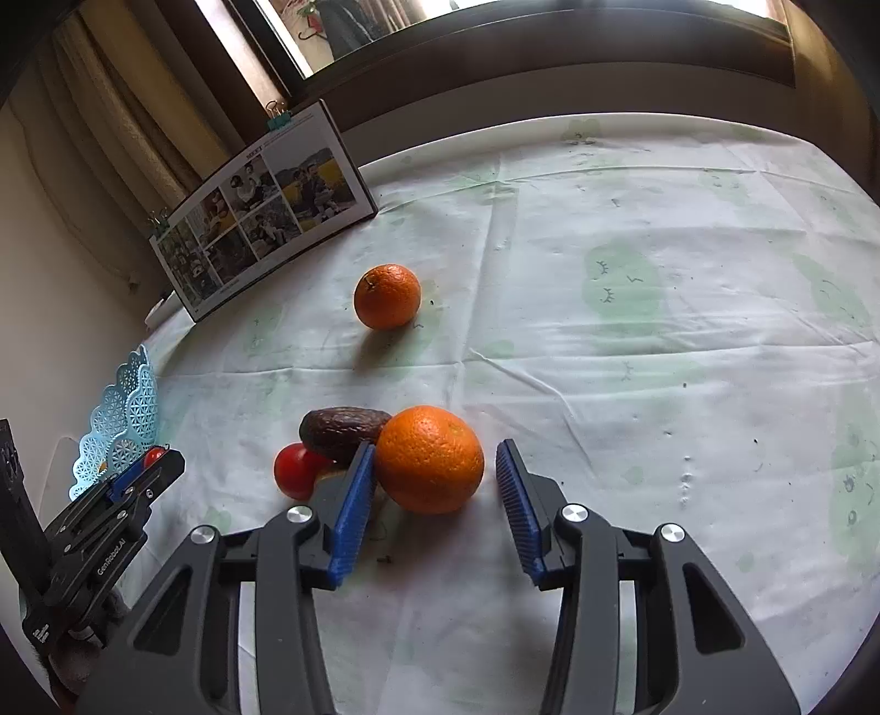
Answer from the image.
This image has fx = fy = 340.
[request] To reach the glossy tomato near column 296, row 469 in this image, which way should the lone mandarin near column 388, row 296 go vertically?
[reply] Down.
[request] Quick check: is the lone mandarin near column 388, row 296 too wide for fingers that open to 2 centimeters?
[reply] Yes.
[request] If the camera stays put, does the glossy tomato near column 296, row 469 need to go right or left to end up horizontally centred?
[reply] Right.
